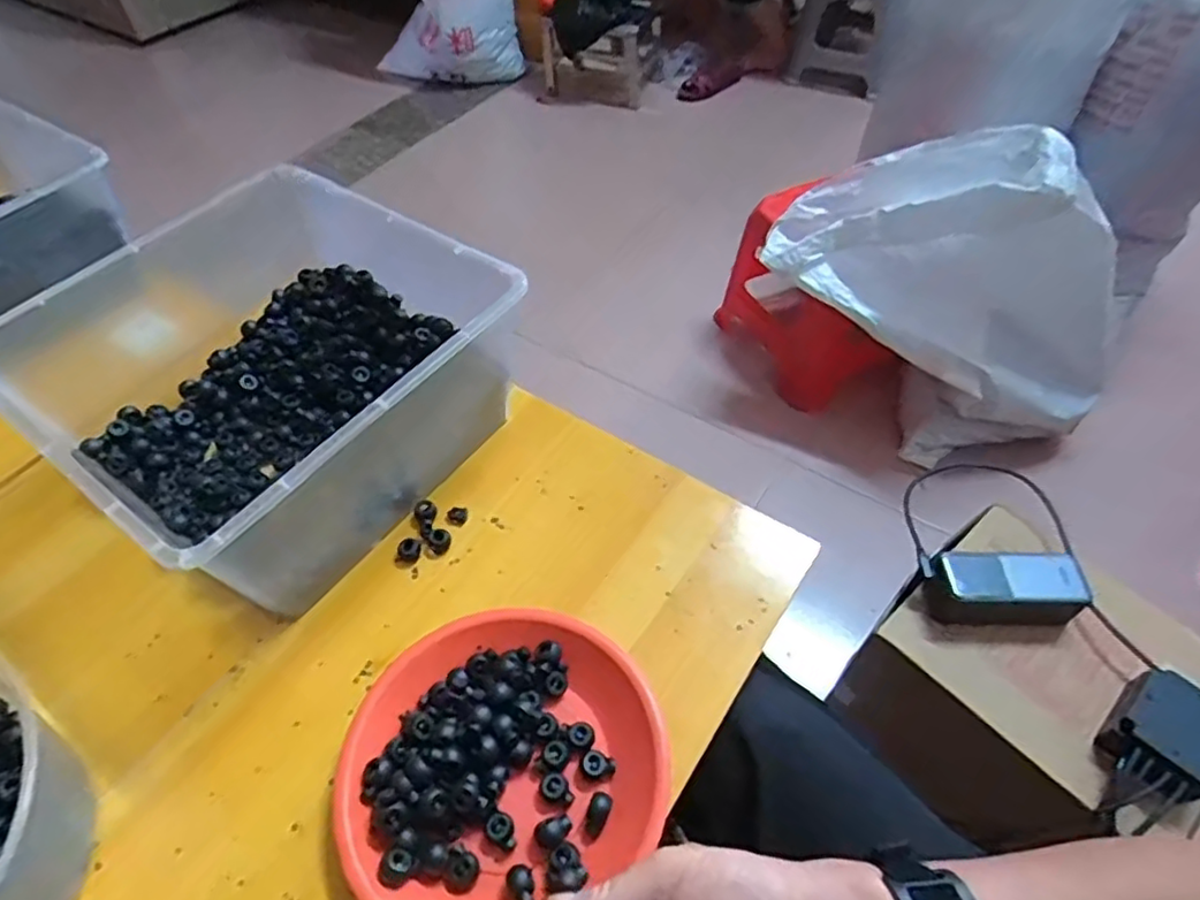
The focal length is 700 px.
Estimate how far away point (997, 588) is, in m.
0.669
